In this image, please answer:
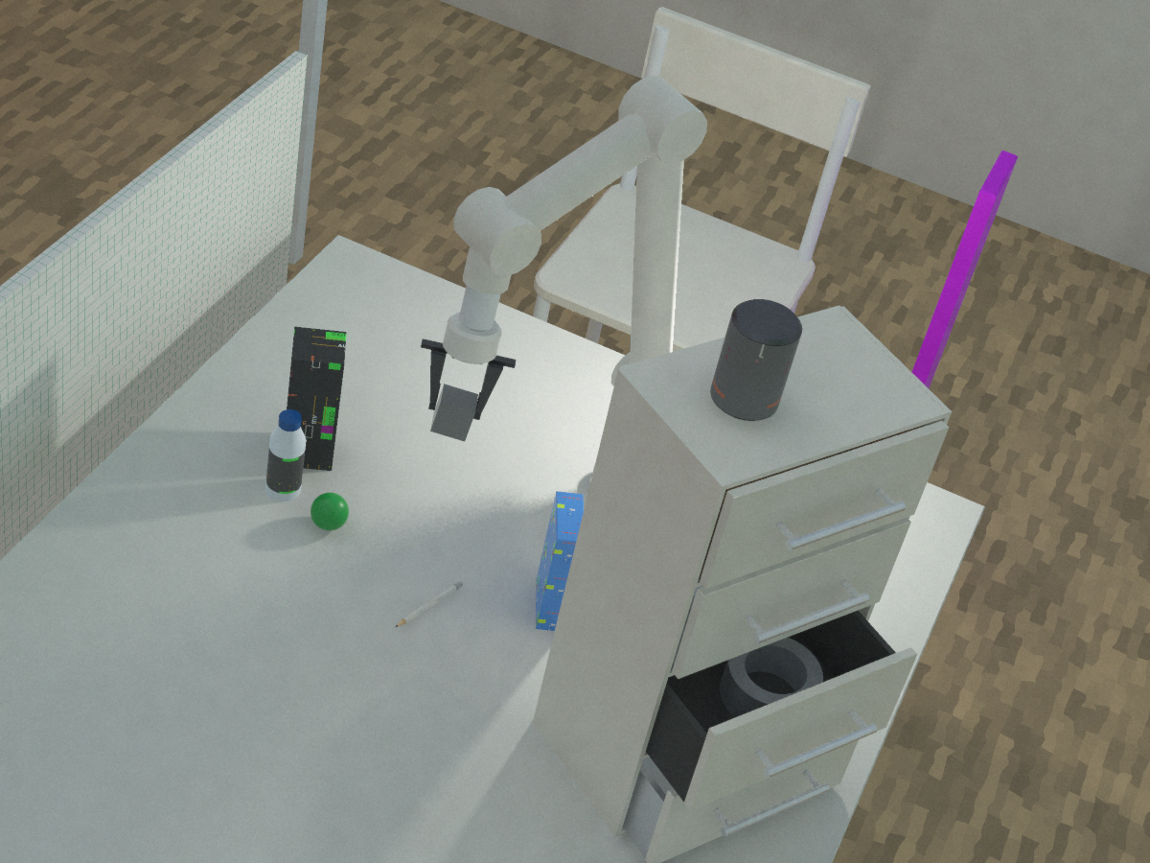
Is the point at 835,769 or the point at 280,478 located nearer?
the point at 835,769

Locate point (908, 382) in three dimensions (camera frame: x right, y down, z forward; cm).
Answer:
(36.6, -5.4, 210.8)

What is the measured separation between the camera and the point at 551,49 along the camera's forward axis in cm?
505.9

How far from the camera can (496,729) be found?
2398 millimetres

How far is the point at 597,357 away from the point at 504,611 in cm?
57.4

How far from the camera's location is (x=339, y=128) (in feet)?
15.138

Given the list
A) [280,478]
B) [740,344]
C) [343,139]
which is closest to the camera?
[740,344]

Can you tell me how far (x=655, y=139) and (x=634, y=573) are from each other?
1.702 feet

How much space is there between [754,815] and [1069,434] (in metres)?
2.177

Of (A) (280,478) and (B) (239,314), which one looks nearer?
(A) (280,478)

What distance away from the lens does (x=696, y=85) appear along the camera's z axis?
3612 mm

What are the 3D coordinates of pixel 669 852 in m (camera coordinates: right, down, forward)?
(0.112, 0.498, 2.274)

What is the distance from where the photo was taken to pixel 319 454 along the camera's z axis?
8.761ft

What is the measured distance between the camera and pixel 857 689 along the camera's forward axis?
2.193 m

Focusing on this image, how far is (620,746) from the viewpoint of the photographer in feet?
7.346

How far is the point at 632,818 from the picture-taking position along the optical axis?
2.284 metres

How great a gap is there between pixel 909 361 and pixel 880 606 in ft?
5.616

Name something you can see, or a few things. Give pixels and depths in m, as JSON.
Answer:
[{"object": "box", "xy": [557, 557], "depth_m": 2.447}, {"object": "can", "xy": [755, 360], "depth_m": 1.953}]
